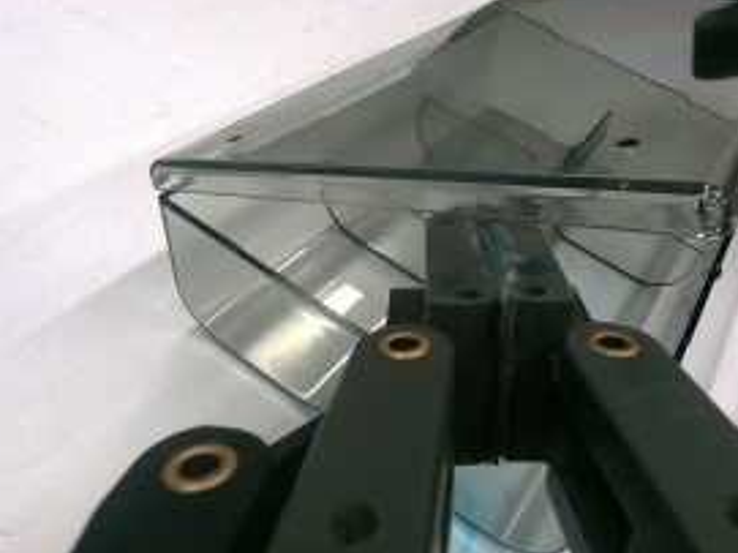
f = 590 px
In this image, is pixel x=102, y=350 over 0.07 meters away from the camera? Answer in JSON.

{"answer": true}

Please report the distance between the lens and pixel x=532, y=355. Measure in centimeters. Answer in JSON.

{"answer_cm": 8.3}

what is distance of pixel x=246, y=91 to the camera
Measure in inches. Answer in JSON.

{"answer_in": 10.3}

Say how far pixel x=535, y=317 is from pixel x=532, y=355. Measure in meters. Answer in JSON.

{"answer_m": 0.006}

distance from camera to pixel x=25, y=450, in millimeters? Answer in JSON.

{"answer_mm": 148}

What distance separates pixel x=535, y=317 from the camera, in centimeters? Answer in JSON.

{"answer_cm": 8.2}

